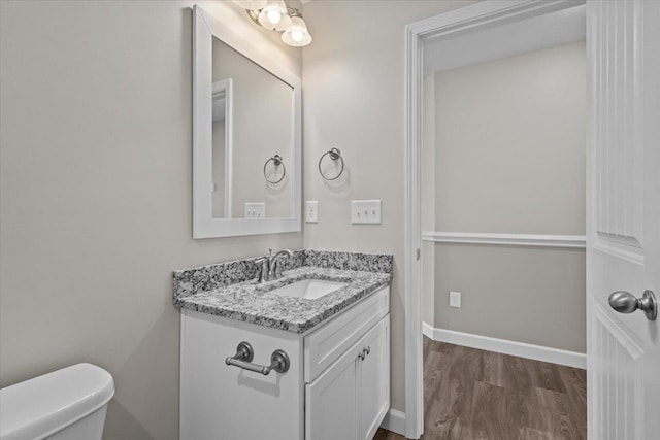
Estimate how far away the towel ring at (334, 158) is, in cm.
185.0
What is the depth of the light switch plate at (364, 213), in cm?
177.1
